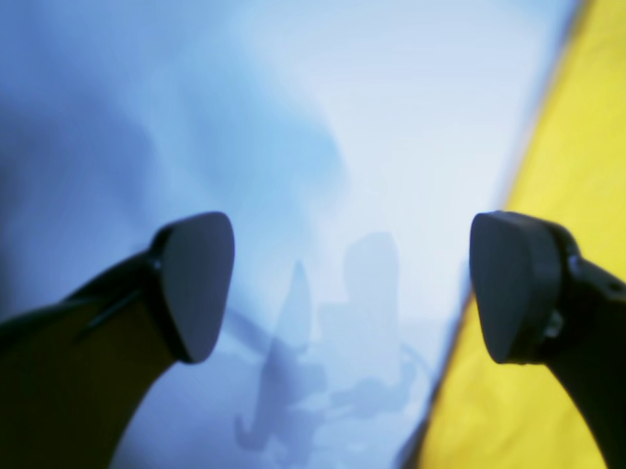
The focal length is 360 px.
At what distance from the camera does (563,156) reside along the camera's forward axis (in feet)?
0.552

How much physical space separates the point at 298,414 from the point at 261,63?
7.56 inches

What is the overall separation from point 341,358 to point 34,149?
20.7cm

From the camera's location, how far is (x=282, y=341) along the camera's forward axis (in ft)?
0.645

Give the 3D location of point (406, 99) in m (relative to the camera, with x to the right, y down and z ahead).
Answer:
(0.050, -0.072, 0.185)

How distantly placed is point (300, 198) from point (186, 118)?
0.077m

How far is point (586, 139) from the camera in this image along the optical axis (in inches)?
6.55

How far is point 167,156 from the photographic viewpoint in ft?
0.674

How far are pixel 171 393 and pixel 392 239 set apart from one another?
14.9cm

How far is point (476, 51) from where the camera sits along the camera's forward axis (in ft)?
0.588

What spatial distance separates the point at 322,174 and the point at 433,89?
0.075 m

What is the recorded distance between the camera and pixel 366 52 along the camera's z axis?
0.190m

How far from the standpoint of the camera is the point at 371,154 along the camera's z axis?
18.8cm

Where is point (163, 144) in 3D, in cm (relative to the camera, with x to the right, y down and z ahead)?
(-8.0, -4.9, 20.6)

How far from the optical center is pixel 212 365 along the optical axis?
203 mm

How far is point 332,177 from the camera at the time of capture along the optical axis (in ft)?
0.629

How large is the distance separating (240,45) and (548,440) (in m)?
0.264

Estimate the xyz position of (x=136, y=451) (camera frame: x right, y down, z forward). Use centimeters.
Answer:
(-9.7, 12.1, 20.9)
